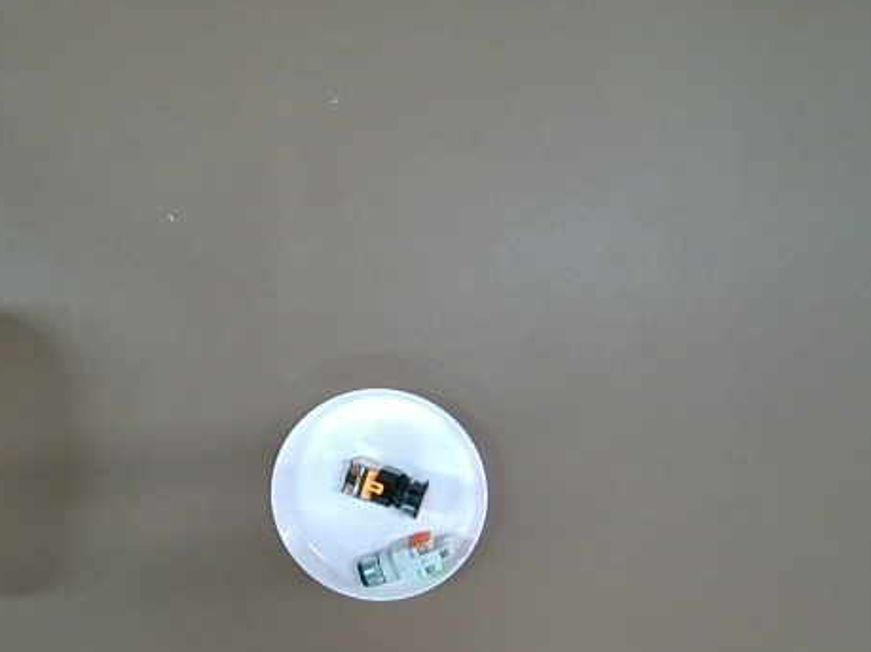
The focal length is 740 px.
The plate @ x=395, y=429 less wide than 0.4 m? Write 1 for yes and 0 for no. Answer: 1
